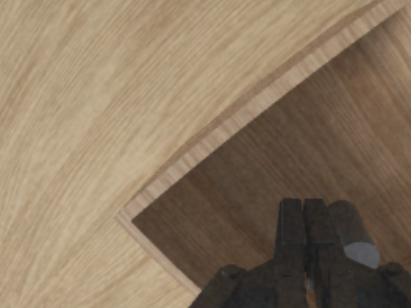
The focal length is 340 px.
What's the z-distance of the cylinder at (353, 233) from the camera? The depth of the cylinder at (353, 233) is 156 millimeters.
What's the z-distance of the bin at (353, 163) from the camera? The depth of the bin at (353, 163) is 187 millimeters.
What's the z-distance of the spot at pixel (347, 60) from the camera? The depth of the spot at pixel (347, 60) is 171 millimeters.
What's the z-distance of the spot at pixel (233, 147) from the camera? The depth of the spot at pixel (233, 147) is 199 millimeters.
